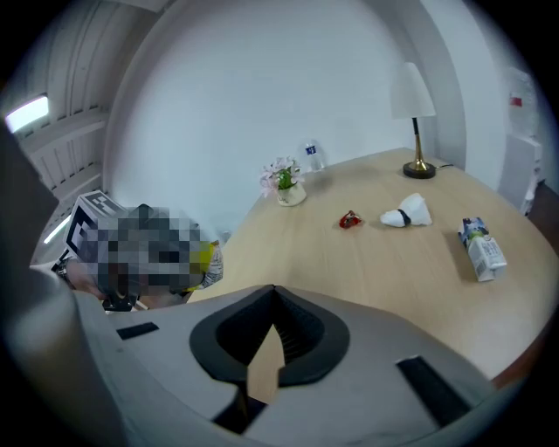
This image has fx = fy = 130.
**How do the point at (217, 155) and the point at (351, 292) compare, which is closer to the camera?**
Going with the point at (351, 292).

**What's the depth of the point at (175, 270) in this frame (m)?**
Around 0.138 m.

**the depth at the point at (217, 168) (m)?**
Somewhere near 1.005 m.

